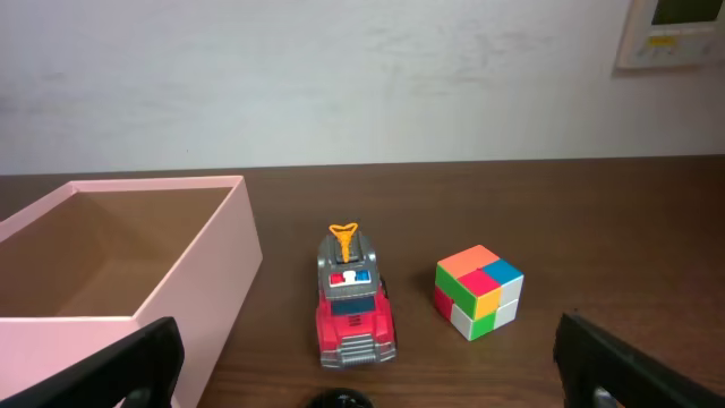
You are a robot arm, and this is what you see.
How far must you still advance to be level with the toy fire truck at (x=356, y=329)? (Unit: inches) It's 5.0 in.
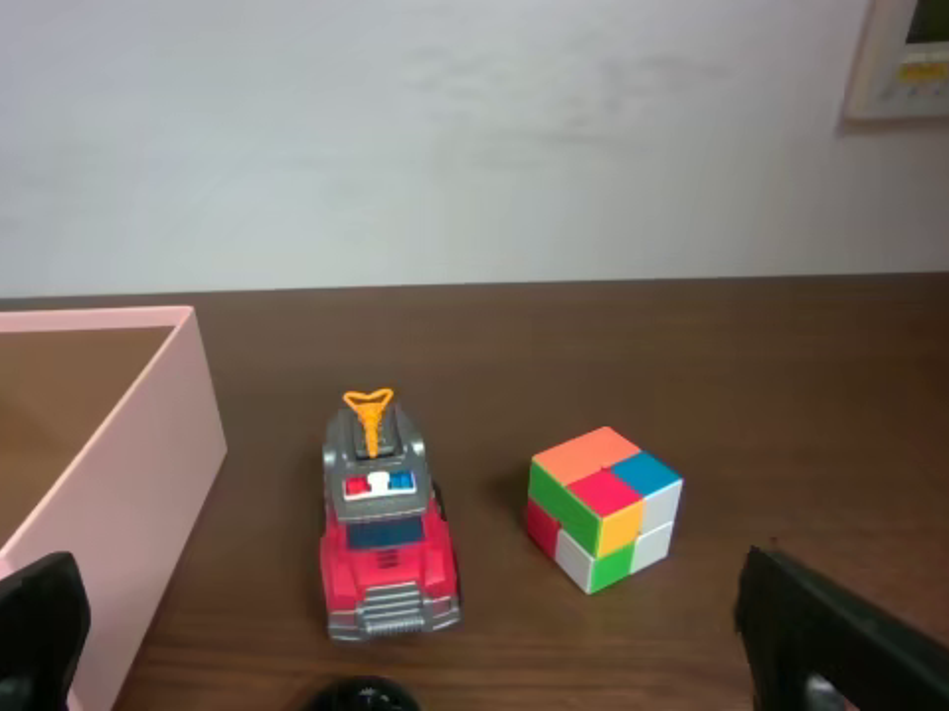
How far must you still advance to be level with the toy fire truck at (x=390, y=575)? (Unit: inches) It's 5.0 in.
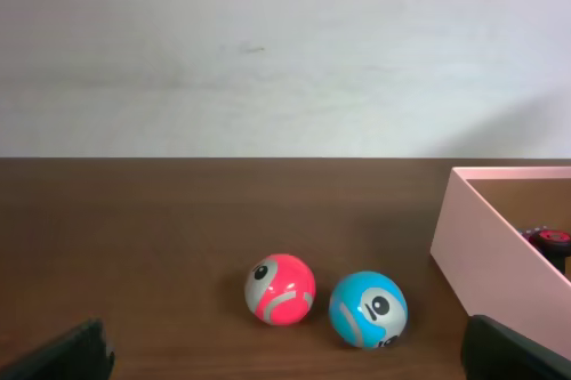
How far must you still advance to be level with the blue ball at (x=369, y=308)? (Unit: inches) It's 5.4 in.
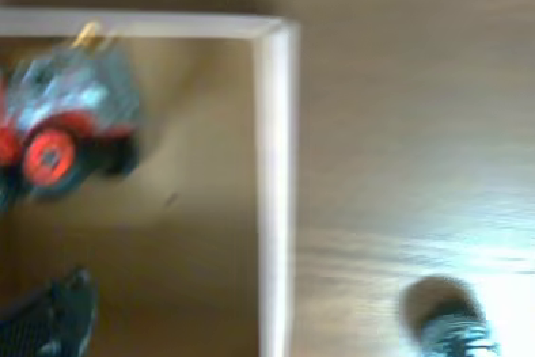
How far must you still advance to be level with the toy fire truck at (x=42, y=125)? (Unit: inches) It's 4.7 in.
